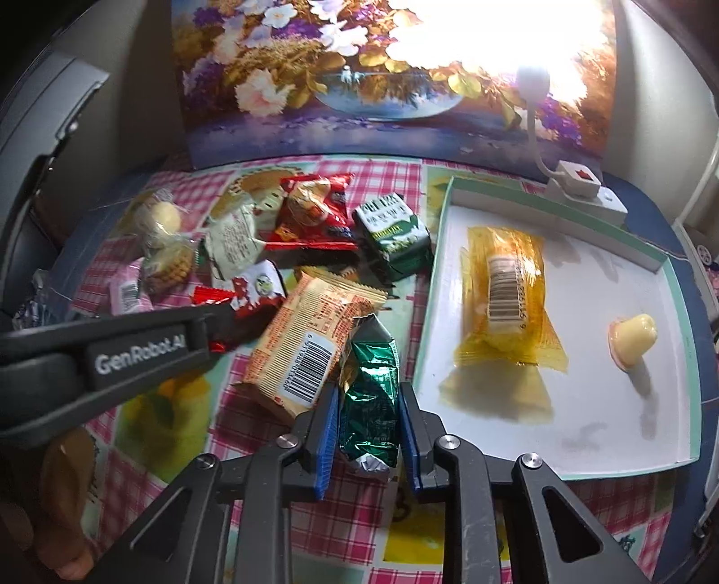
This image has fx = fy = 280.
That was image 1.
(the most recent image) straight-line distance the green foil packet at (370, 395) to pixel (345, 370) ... 0.6 inches
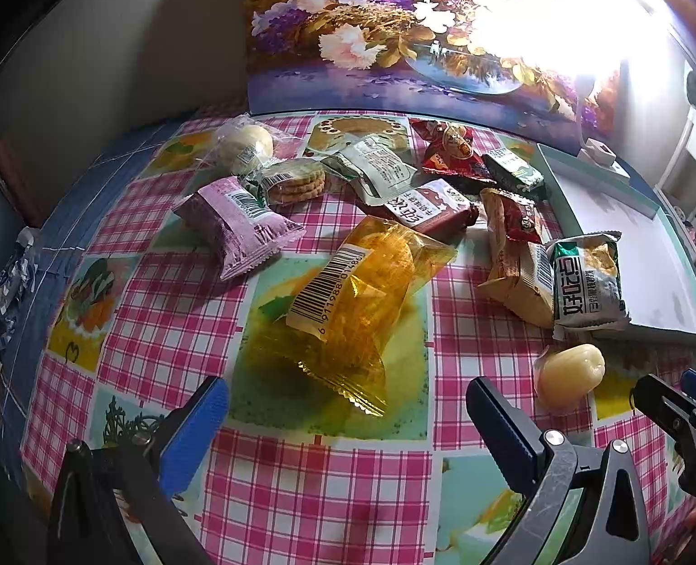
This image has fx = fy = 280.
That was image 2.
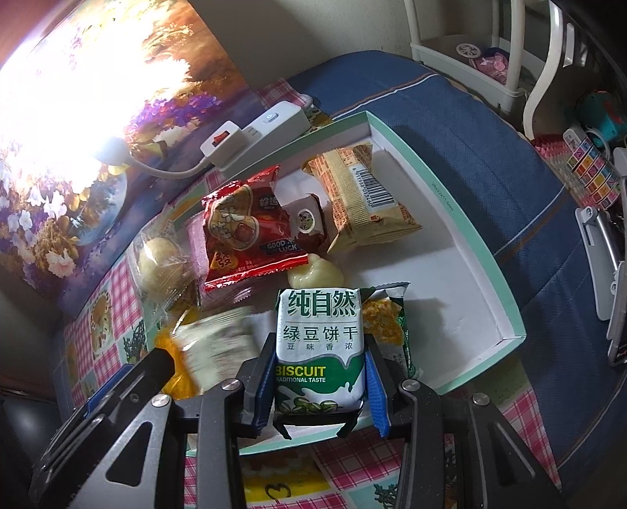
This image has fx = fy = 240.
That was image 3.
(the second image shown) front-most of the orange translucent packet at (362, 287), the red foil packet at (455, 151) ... The orange translucent packet
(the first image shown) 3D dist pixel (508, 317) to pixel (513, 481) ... 3.9 inches
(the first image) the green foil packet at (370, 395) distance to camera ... 4.1 inches
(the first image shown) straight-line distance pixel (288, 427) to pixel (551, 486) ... 5.9 inches
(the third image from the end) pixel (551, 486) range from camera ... 2.0 inches
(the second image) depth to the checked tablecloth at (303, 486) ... 4.5 inches
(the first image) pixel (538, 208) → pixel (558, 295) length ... 3.5 inches
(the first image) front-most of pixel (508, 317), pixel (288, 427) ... Pixel (508, 317)
